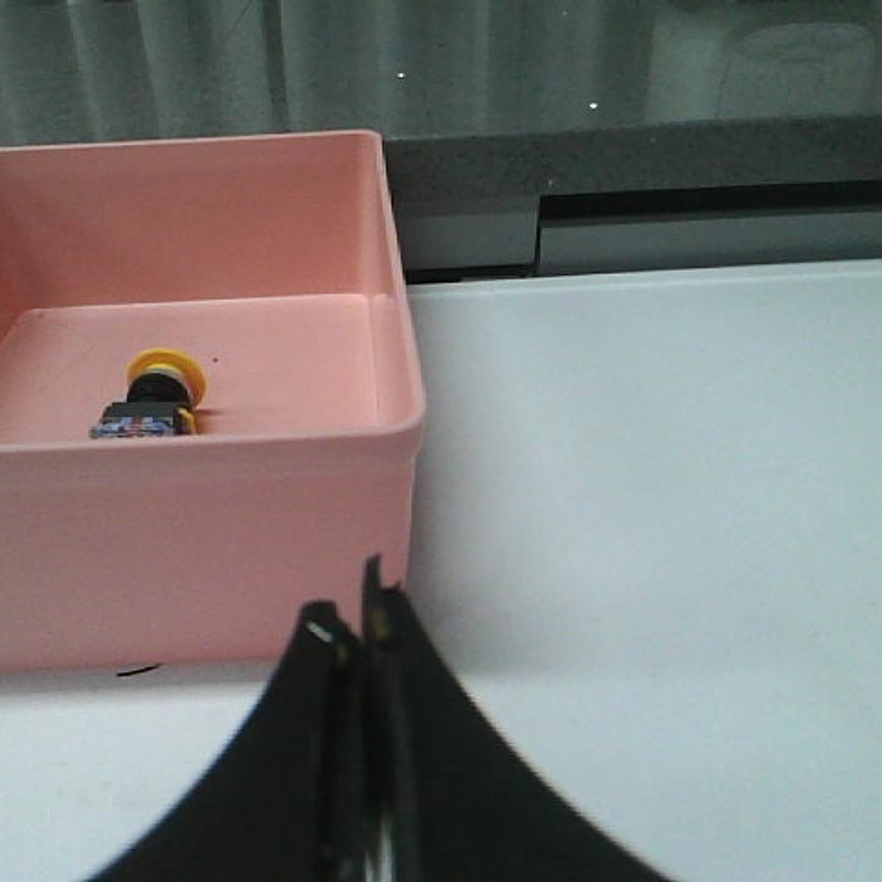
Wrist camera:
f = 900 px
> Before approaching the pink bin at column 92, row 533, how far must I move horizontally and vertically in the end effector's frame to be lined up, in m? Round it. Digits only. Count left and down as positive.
+0.08, +0.06
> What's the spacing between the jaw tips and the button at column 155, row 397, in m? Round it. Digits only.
0.32
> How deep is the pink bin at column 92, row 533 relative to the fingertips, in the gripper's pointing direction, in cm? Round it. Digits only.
15
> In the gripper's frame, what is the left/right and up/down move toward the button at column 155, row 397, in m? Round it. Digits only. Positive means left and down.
+0.09, +0.07
